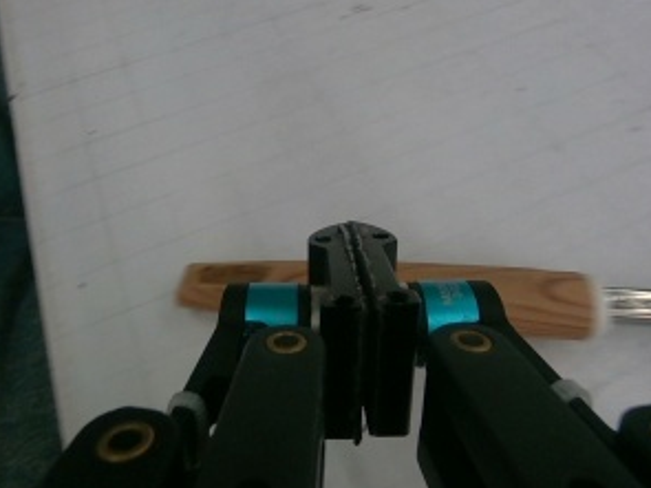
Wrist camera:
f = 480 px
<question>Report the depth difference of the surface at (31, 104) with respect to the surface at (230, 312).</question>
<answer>~11.4 cm</answer>
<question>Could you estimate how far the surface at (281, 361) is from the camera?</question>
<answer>~6.5 cm</answer>
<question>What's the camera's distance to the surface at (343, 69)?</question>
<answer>~20.3 cm</answer>
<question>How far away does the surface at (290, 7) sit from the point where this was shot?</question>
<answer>~22.4 cm</answer>
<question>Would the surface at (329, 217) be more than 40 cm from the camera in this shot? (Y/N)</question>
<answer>N</answer>
